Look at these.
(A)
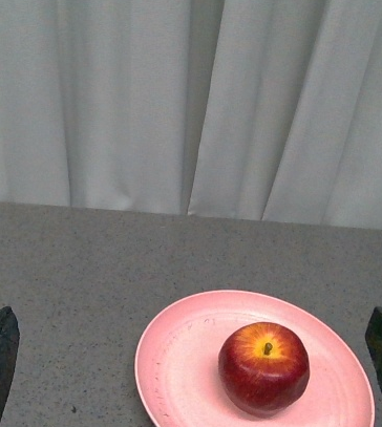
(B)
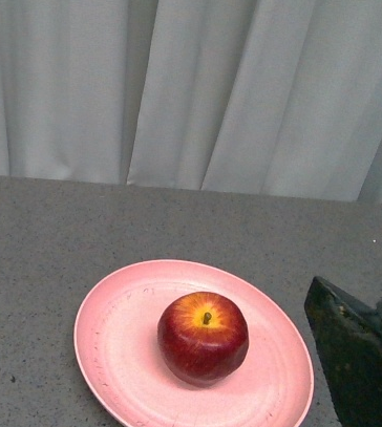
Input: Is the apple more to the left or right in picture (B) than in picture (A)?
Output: Left.
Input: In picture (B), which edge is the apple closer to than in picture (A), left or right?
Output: Left.
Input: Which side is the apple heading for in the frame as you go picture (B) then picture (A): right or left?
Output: Right.
